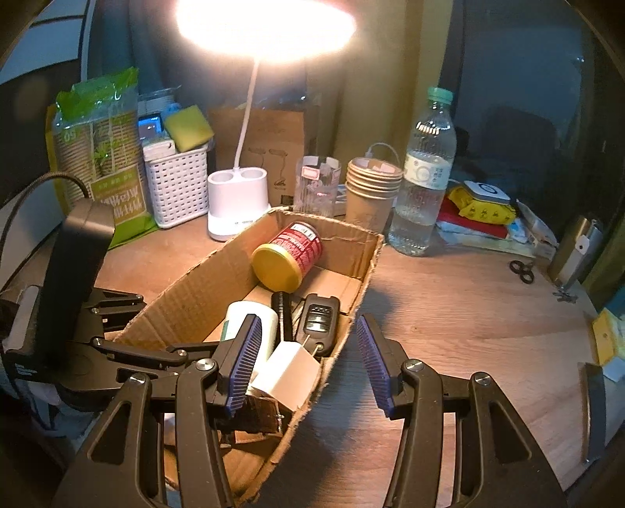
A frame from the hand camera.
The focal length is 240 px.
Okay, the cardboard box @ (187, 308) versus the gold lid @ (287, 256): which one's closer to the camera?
the cardboard box
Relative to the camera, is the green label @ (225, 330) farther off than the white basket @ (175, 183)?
no
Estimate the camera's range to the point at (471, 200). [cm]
35.1 centimeters
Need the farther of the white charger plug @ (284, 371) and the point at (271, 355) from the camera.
the point at (271, 355)
